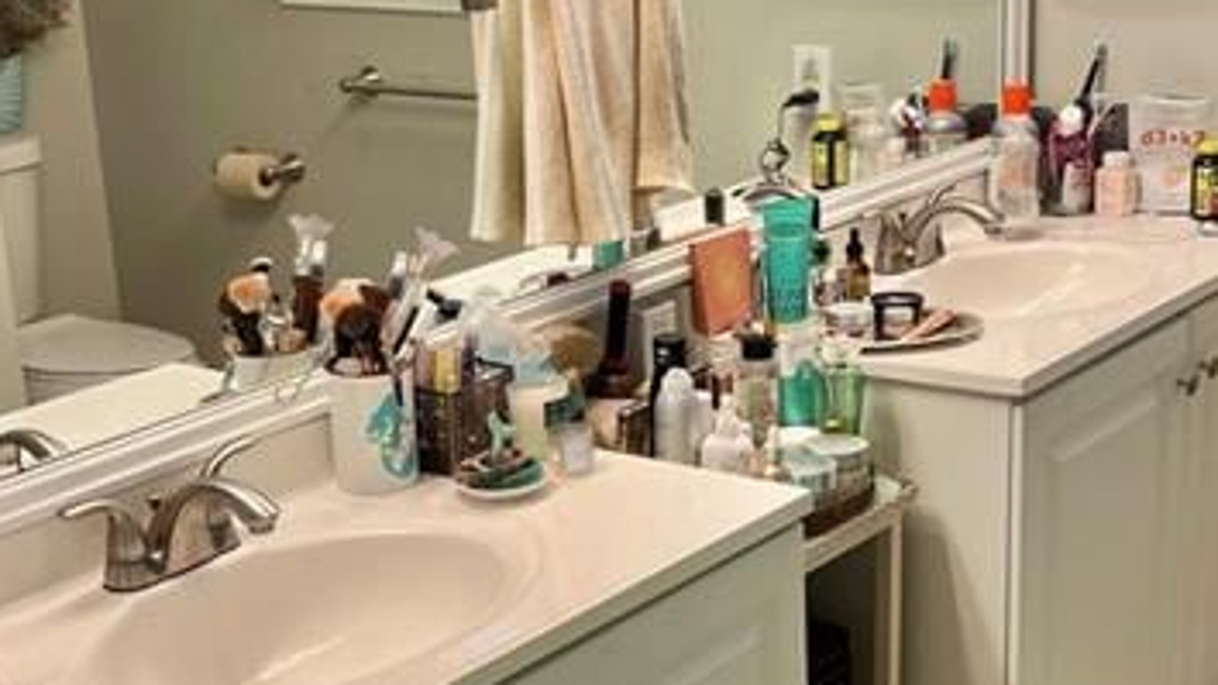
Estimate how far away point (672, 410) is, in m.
2.277
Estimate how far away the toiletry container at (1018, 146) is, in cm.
294.5
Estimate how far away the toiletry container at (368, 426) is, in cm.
203.9
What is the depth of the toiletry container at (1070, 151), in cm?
299.2
